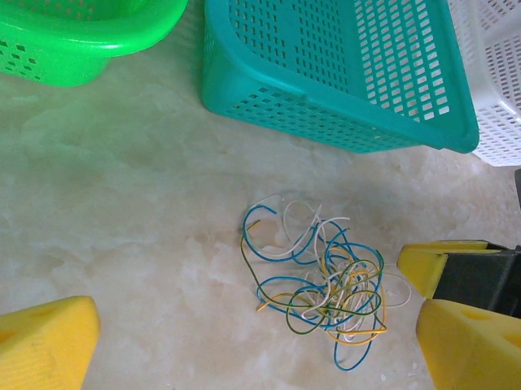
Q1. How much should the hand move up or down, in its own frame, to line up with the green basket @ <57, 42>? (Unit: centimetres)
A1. up by 7 cm

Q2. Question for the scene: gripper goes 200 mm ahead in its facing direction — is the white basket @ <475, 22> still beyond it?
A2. yes

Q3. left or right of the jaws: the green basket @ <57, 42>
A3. left

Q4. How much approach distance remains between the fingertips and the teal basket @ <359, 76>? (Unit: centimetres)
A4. approx. 34 cm

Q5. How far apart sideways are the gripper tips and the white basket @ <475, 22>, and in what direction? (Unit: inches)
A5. right by 9 in

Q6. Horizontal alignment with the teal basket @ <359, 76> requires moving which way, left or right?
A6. right

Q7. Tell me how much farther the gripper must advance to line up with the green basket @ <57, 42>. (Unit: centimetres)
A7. approx. 8 cm

